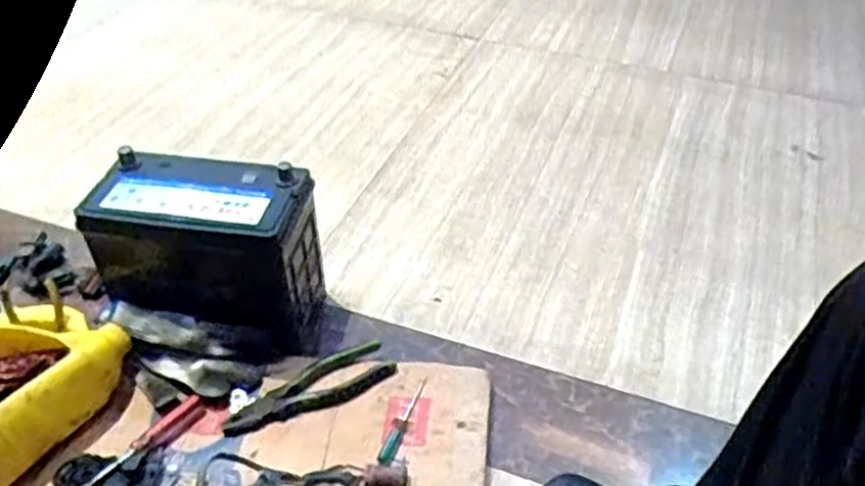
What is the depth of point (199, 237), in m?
0.834
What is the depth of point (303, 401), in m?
0.838
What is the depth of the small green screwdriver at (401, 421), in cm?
81.6
